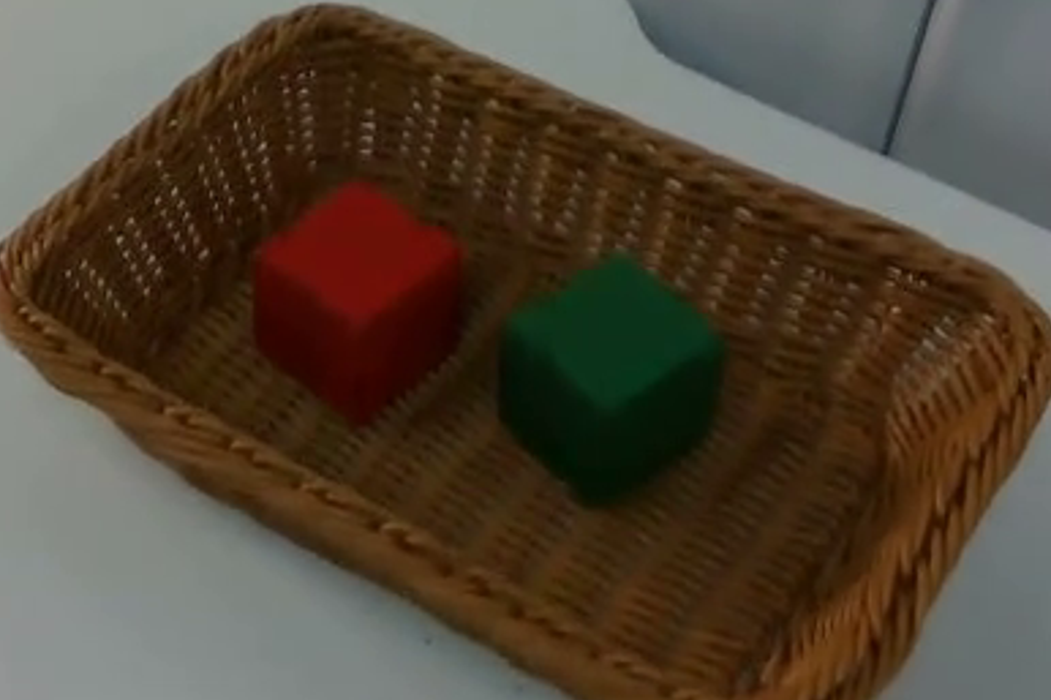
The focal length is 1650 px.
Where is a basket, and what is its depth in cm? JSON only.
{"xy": [850, 687], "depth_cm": 42.5}
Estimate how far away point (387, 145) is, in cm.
61.1
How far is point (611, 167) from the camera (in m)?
0.563
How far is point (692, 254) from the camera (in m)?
0.559
